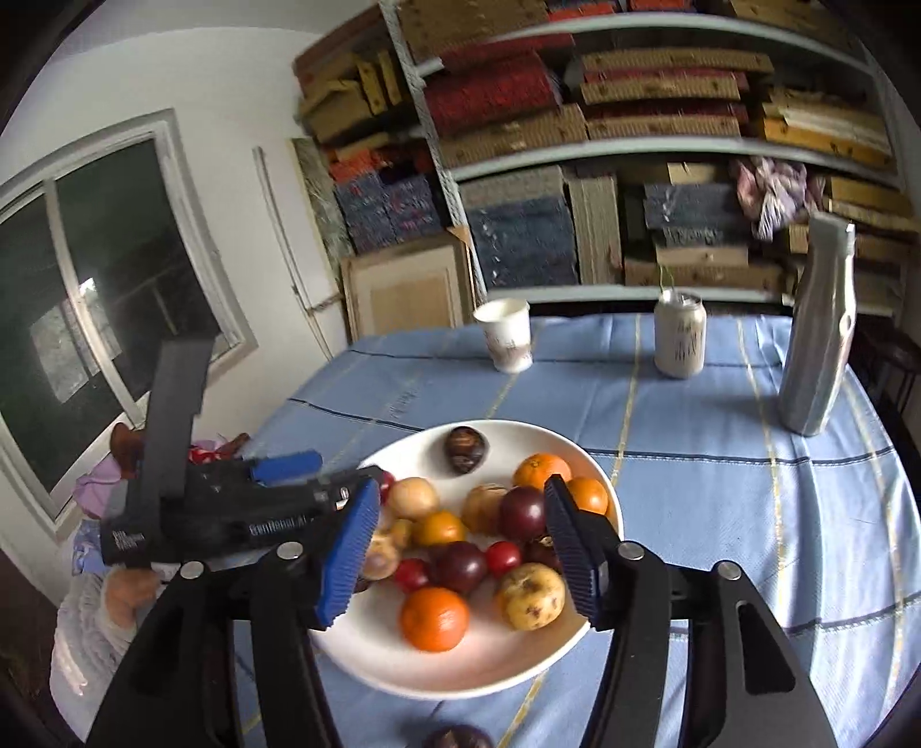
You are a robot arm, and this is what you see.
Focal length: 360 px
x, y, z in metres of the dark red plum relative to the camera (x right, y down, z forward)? (0.039, 0.079, 0.222)
